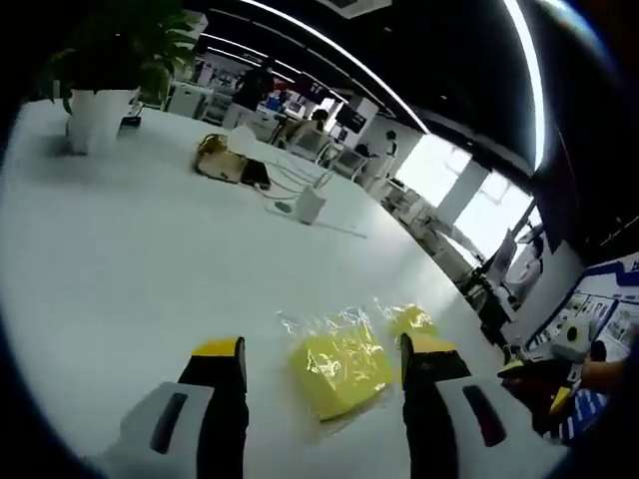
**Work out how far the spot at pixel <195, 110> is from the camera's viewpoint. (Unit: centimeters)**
About 201 cm

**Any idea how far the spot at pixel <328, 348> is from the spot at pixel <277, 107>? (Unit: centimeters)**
About 579 cm

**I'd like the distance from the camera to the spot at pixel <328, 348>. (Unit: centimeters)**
About 17 cm

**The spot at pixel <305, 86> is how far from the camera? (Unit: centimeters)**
About 268 cm

